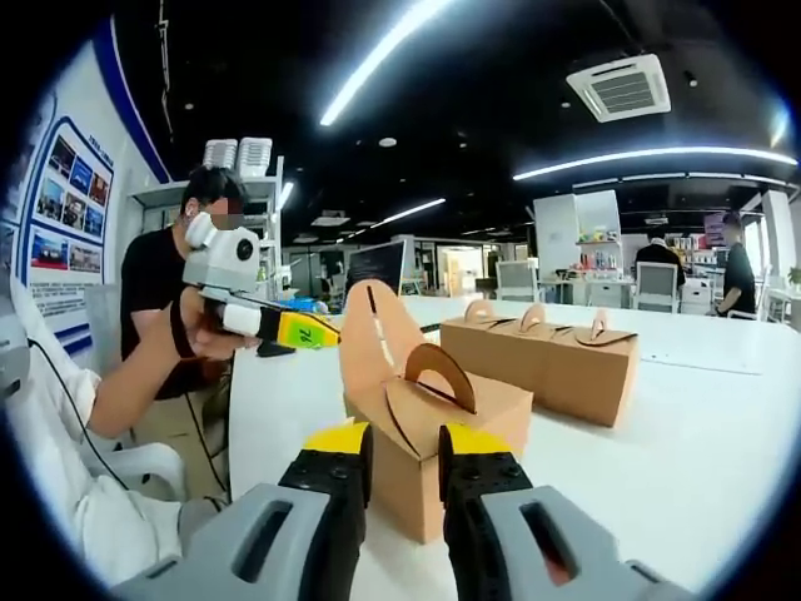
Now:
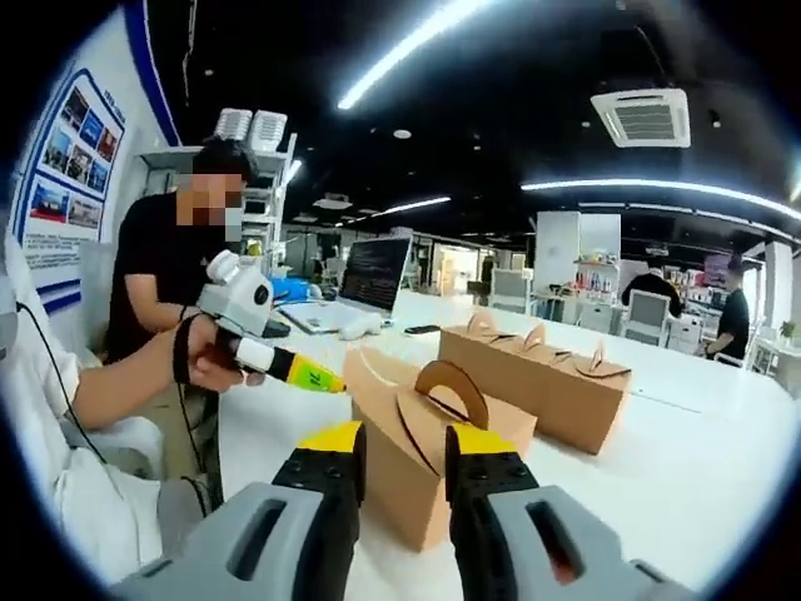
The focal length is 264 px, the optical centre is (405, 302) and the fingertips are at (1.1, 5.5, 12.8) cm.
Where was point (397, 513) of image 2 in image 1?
[397, 503]
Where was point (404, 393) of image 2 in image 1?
[394, 384]
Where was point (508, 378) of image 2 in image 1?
[509, 360]
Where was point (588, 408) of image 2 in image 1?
[595, 379]
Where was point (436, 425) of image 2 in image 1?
[425, 412]
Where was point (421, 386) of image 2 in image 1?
[409, 373]
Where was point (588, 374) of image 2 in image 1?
[590, 344]
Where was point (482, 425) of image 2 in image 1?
[469, 407]
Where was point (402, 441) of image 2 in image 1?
[394, 434]
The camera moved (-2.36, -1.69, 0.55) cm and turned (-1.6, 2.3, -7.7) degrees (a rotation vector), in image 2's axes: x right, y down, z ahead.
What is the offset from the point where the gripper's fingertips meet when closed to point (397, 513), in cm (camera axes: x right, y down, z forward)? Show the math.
Same point in image 1: (397, 503)
Lens distortion: too large to triangulate
Depth by eye ≈ 13.6 cm
Right of the camera ≈ -0.5 cm
Down from the camera ≈ 14.3 cm
From the fingertips = (right, down, depth) − fingertips = (-0.5, 14.3, 13.6) − (1.1, 5.5, 12.8) = (-1.6, 8.8, 0.8) cm
Is that point where the fingertips would close? no
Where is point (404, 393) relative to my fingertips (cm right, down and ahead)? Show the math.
Same point in image 1: (394, 384)
Lens distortion: small
Corrected for the turn = (394, 384) rotated by (1.6, -2.3, 7.7) degrees = (373, 373)
Disparity in x = 373 − 404 = -31 px
Pixels from centre = 373 − 405 = -32 px
Depth = (focal length × move right − pixels from centre × move ahead) / disparity = (264 × (-2.36) − (-32) × 0.55) / (-31) = (-623.04 − (-17.6)) / (-31) = -605.44 / (-31) = 19.5 cm
Right of the camera ≈ 0.0 cm
Down from the camera ≈ 7.1 cm
From the fingertips = (right, down, depth) − fingertips = (0.0, 7.1, 19.5) − (1.1, 5.5, 12.8) = (-1.1, 1.6, 6.7) cm
Is that point where the fingertips would close? no
